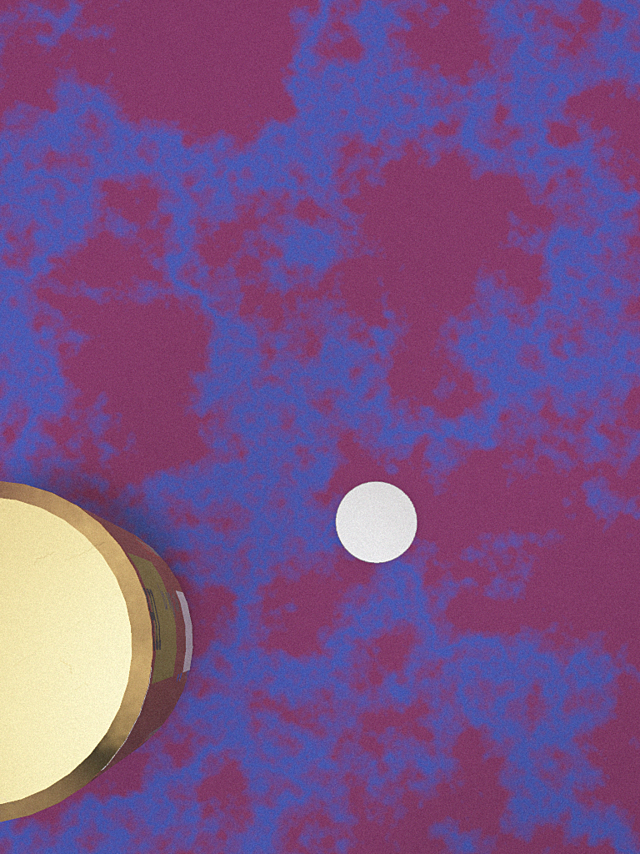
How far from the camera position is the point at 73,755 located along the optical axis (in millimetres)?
287

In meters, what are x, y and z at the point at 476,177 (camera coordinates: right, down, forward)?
(0.049, -0.078, 0.421)

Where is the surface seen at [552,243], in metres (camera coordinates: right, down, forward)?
(0.072, -0.057, 0.418)

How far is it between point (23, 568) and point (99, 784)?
125 millimetres

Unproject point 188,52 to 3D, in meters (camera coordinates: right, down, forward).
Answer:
(-0.042, -0.119, 0.426)

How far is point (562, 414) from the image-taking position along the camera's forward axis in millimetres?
410

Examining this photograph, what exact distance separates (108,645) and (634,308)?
0.679ft

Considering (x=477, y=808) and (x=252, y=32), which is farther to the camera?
(x=252, y=32)

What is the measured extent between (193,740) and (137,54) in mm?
213

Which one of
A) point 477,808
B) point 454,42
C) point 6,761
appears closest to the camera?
point 6,761

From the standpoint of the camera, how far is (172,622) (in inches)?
13.47

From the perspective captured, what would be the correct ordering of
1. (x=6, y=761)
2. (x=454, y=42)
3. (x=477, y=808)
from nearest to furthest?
1. (x=6, y=761)
2. (x=477, y=808)
3. (x=454, y=42)

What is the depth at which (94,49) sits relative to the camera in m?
0.426

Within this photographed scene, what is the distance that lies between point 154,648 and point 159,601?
25mm

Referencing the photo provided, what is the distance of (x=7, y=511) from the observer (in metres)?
0.295

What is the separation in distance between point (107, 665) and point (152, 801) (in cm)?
11.8

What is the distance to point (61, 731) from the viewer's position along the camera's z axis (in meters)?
0.288

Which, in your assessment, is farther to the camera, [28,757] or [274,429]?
[274,429]

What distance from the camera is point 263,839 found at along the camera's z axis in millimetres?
392

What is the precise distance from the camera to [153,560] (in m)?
0.359

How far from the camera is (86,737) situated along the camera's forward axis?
28.8 centimetres

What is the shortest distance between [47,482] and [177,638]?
8.0 cm

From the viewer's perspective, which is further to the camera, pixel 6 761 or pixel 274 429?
pixel 274 429
